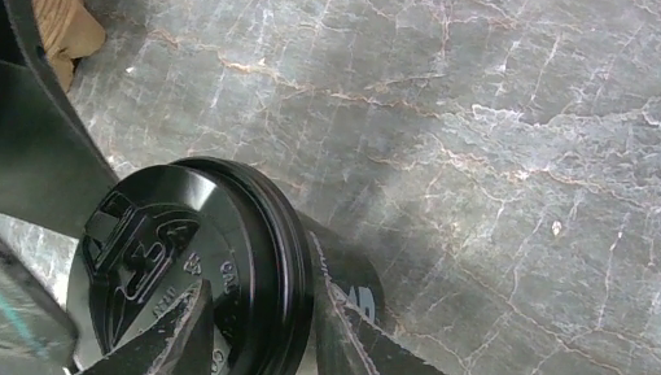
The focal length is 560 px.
Seen from the camera, the spot at (410, 238) lies at a depth of 24 cm.
In this image, the depth of the spot at (246, 282) is roughly 15 cm.
The spot at (537, 269) has a depth from the camera of 22 cm.
